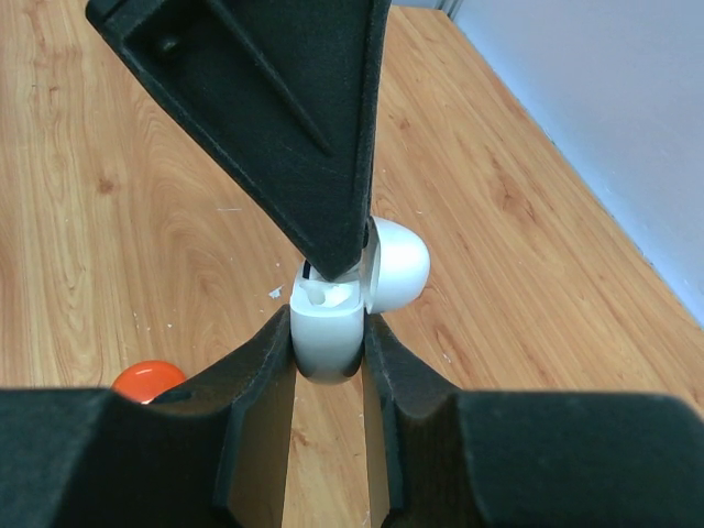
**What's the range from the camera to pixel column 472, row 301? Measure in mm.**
421 millimeters

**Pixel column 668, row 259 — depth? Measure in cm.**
55.6 centimeters

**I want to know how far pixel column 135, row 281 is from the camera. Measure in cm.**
32.9 centimeters

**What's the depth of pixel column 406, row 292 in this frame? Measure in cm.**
11.4 centimeters

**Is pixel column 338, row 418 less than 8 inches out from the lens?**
No

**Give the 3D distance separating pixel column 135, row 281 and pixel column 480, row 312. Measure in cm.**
30.7 centimeters

